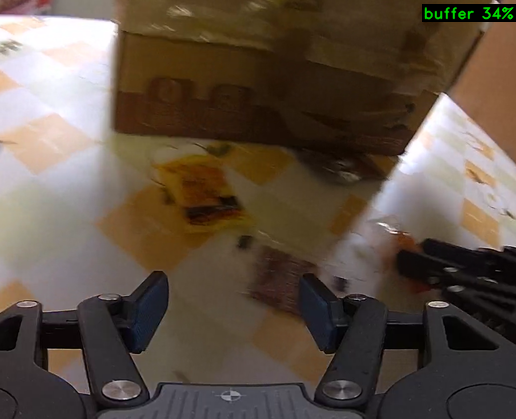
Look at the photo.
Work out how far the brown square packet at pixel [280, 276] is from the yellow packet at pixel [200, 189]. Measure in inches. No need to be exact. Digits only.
3
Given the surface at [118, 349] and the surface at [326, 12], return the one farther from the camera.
surface at [326, 12]
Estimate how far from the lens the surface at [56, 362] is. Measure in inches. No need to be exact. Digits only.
6
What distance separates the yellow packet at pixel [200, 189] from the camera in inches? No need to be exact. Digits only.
9
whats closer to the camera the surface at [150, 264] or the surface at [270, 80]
surface at [150, 264]
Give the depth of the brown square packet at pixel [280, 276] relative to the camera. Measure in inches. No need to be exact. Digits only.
9
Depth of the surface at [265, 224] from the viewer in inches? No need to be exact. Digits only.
10
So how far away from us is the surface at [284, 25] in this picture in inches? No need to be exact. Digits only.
9
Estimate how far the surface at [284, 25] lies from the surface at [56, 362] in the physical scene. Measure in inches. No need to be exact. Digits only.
9
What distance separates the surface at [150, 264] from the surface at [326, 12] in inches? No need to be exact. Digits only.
8
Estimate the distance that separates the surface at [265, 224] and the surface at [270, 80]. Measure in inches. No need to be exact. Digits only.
4
